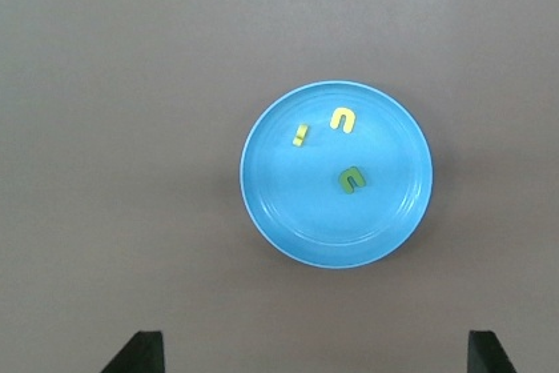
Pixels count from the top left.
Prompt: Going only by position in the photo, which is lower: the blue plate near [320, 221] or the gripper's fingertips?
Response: In the photo, the gripper's fingertips appear lower than the blue plate near [320, 221].

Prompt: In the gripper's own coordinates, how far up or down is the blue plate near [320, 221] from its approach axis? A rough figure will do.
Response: Move 2 inches down.

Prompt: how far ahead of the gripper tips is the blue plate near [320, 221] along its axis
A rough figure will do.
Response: Something like 15 inches.

